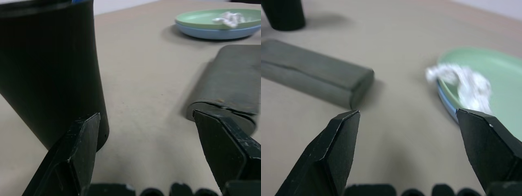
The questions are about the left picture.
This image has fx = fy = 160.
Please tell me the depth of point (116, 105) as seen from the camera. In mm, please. Around 199 mm.
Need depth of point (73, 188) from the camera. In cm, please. It's roughly 6 cm from the lens.
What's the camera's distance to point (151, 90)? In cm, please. The depth is 22 cm.
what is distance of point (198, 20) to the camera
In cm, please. Approximately 41 cm.
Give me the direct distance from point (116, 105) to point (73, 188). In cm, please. Just about 14 cm.
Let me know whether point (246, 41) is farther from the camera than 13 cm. yes
